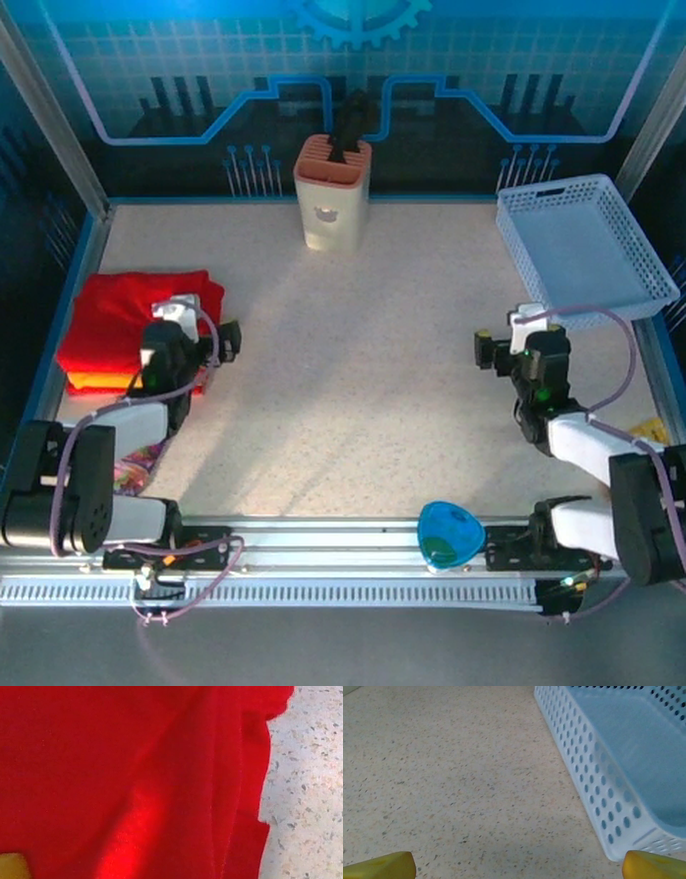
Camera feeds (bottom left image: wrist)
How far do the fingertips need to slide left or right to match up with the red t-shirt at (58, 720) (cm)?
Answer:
Should be 4.4 cm to the left.
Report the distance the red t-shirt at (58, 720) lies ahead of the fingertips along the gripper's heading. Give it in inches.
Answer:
1.0 in forward.
